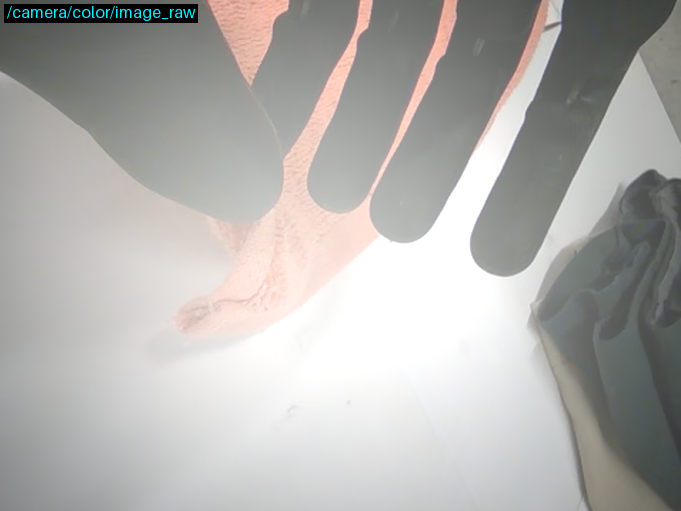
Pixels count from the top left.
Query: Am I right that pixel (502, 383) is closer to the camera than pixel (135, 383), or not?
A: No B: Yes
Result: A
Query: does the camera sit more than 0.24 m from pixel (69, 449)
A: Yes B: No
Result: B
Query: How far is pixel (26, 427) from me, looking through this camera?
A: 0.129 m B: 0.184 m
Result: A
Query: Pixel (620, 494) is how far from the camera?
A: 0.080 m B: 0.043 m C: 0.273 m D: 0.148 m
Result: C
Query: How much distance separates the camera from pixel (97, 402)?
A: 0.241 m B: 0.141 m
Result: B
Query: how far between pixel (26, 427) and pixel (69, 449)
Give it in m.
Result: 0.011 m
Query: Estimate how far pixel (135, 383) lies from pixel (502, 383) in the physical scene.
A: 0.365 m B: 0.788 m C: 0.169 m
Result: C
